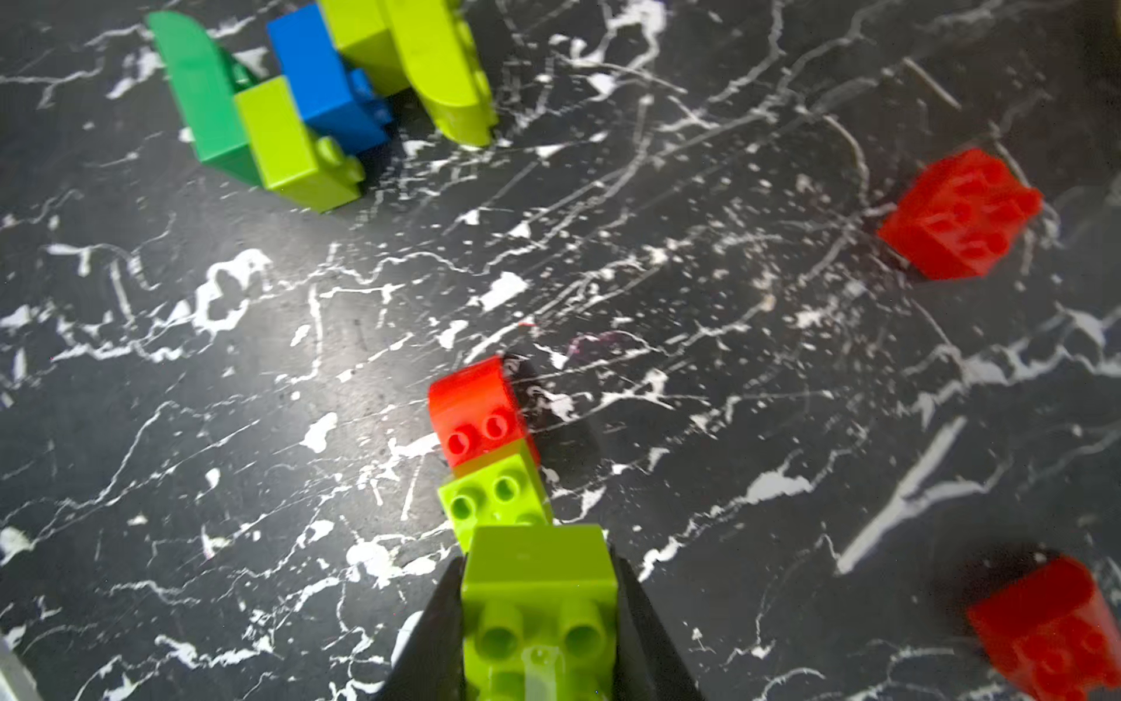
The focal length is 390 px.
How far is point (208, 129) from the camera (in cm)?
13.5
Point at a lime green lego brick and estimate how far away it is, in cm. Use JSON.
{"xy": [540, 582], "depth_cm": 7.7}
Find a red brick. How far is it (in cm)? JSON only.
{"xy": [478, 413], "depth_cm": 15.2}
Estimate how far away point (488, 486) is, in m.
0.135
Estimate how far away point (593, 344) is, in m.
0.170
